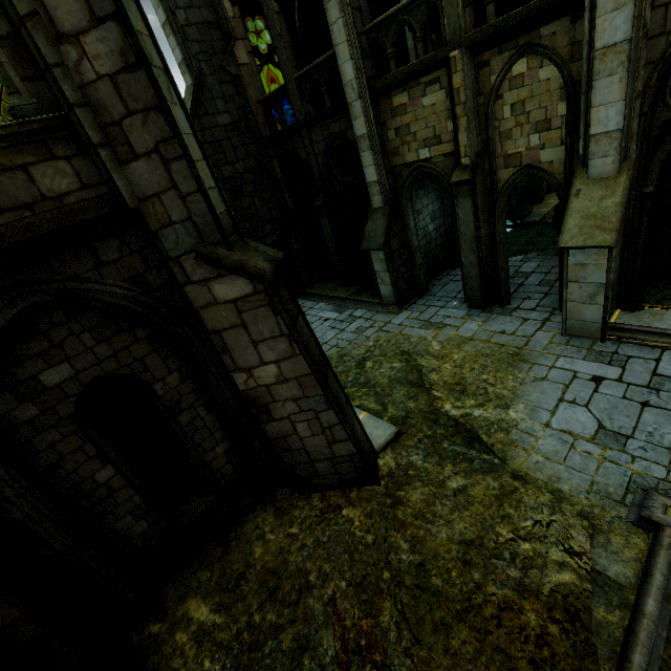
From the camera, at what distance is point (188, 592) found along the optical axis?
17.1 ft

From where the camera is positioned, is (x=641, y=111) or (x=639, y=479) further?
(x=641, y=111)

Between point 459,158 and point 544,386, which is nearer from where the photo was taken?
point 544,386

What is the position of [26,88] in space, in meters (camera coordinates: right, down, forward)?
(-3.03, -2.42, 3.29)

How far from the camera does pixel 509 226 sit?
2302 centimetres

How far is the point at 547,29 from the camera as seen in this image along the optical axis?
6.52m

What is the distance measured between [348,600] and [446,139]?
10.2 m

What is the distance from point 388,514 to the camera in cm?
548

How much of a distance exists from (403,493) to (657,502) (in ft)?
11.5

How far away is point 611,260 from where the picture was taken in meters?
6.82

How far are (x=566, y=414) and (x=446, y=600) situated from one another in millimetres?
4169

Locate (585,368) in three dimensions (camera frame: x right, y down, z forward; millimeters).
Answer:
(5409, 714, 7258)

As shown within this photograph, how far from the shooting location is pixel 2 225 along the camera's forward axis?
3217mm

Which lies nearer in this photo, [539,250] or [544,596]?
[544,596]

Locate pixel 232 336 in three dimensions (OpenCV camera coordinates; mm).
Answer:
(-1408, 7, 4574)

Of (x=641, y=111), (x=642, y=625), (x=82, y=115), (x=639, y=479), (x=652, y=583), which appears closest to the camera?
(x=82, y=115)

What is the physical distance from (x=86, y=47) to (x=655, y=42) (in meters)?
8.44

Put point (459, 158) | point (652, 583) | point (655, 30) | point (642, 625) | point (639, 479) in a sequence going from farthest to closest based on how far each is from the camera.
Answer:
point (459, 158)
point (655, 30)
point (639, 479)
point (652, 583)
point (642, 625)

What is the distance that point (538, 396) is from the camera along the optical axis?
700cm

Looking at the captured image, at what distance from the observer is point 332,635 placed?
4227mm

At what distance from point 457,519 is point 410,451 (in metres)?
1.60

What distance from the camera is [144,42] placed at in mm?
3289

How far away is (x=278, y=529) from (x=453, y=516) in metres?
2.89
